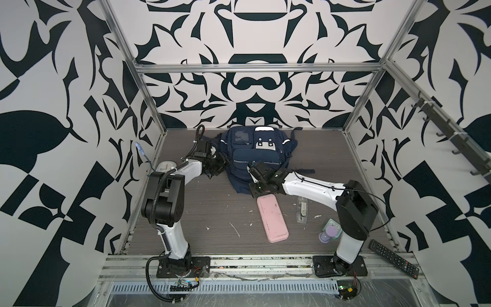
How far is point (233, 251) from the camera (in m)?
0.80
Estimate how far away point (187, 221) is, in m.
0.89
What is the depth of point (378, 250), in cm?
78.2
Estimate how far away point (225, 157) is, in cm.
89.7
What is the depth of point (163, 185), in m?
0.56
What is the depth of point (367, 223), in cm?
48.2
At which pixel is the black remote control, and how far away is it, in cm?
(386, 253), 77.7 cm
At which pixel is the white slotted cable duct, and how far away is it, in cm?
(305, 285), 72.3 cm
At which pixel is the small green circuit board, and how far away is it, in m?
(349, 292), 0.717 m
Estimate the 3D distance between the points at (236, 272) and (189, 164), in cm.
45.6
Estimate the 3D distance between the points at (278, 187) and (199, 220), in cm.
44.7
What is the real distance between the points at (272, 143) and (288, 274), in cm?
63.3
